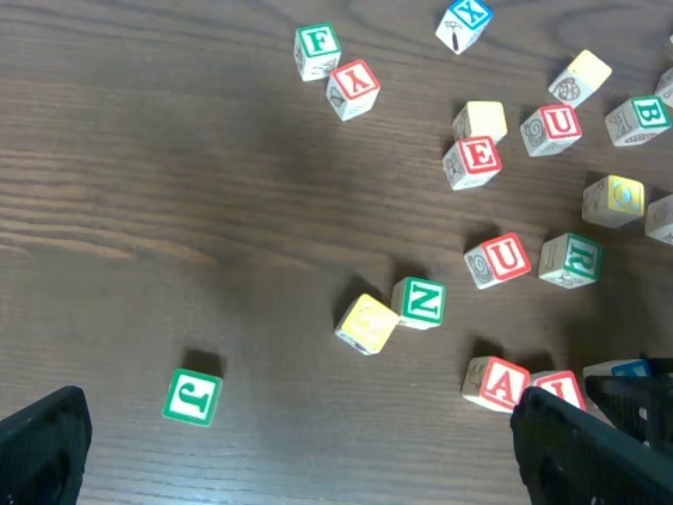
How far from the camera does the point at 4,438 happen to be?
0.068 metres

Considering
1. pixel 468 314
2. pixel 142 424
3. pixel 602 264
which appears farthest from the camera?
pixel 602 264

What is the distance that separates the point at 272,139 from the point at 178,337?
17.2cm

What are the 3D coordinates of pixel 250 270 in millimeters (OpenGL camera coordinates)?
(-65, -13, -336)

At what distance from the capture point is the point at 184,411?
27.4 cm

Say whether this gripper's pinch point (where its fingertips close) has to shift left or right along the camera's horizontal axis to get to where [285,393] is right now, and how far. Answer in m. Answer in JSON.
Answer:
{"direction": "left", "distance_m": 0.027}

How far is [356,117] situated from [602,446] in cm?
34.6

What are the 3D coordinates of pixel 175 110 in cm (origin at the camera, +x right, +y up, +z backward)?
(-13.1, 11.6, -36.1)

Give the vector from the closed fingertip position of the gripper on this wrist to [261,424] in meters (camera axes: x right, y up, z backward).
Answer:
(-0.043, -0.084, -0.214)

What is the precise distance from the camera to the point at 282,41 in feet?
1.301

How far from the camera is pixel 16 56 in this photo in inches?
13.78

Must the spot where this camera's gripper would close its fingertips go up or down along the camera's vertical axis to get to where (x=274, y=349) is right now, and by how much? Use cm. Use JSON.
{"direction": "down", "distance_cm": 3.6}

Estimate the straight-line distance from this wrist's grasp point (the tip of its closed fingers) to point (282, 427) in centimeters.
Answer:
23.4

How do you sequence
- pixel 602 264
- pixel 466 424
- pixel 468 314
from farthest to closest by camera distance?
pixel 602 264
pixel 468 314
pixel 466 424

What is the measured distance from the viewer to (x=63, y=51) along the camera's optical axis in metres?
0.359

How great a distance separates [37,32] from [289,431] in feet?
1.247

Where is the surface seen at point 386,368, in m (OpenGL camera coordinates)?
(0.035, -0.084, -0.334)

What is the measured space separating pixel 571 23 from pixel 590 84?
3.89 inches

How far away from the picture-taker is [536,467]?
8.8 cm

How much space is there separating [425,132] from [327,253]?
0.139 meters

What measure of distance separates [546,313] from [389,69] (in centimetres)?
24.2

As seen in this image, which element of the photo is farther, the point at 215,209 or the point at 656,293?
the point at 656,293

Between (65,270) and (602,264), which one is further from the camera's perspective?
(602,264)

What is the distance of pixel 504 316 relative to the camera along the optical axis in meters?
0.361

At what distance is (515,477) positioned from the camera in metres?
0.329

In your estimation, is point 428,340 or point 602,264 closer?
point 428,340

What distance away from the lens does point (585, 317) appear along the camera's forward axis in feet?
1.223
